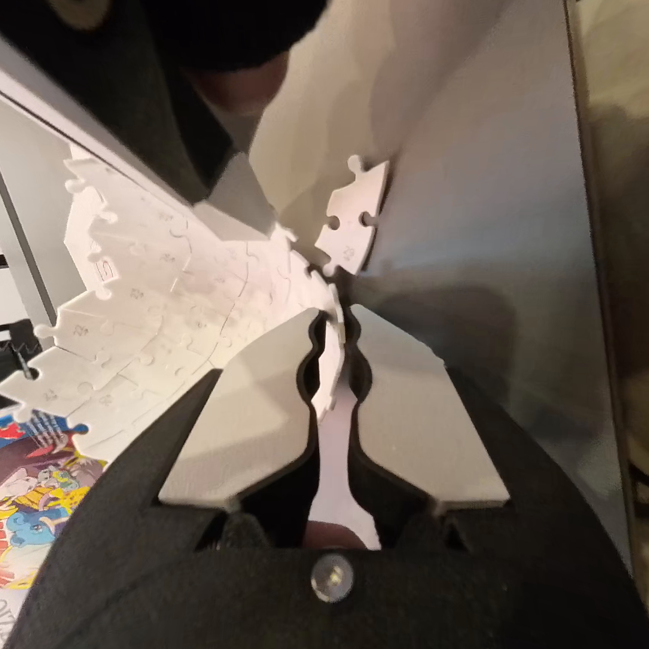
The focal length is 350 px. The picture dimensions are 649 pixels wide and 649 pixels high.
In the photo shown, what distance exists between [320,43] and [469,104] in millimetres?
61

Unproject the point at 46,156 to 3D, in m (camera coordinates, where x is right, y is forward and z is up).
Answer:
(-0.251, 0.330, 0.151)

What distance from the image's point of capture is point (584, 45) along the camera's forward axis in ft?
0.400

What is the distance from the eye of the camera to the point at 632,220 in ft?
0.359

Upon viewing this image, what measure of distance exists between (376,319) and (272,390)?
4.5 centimetres

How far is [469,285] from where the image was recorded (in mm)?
111

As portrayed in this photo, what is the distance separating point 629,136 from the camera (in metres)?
0.108

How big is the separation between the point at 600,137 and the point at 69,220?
1.306 feet

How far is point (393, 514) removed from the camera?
0.067 m

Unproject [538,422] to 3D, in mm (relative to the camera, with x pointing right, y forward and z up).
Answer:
(69, 107, -32)

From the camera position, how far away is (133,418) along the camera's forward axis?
6.41 inches

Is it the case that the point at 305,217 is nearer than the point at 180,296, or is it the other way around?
the point at 305,217

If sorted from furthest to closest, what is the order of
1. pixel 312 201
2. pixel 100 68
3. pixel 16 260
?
pixel 16 260 > pixel 312 201 > pixel 100 68

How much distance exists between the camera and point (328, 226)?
14.1 centimetres

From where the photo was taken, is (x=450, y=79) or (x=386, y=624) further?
(x=450, y=79)

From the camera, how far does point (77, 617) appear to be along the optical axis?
4.8 centimetres

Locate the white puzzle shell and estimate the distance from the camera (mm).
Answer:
(146,305), 168 mm

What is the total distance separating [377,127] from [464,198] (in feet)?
0.128
